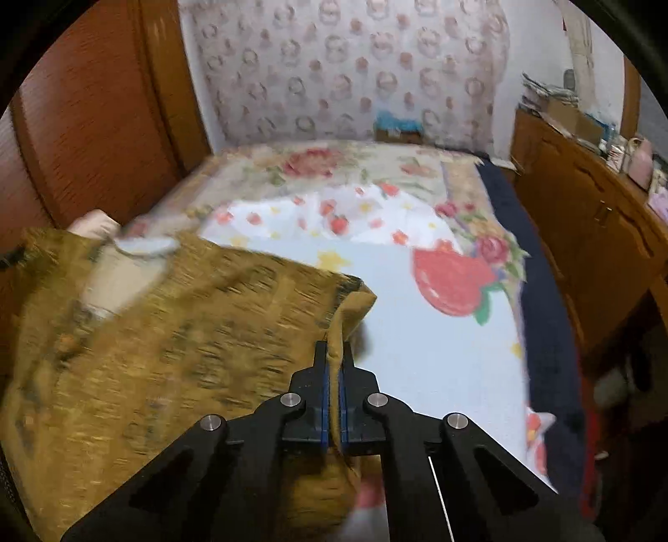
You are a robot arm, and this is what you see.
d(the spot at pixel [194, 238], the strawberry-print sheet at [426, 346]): 20.3 cm
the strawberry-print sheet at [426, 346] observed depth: 13.7 cm
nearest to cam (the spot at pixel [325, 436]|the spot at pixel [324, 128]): the spot at pixel [325, 436]
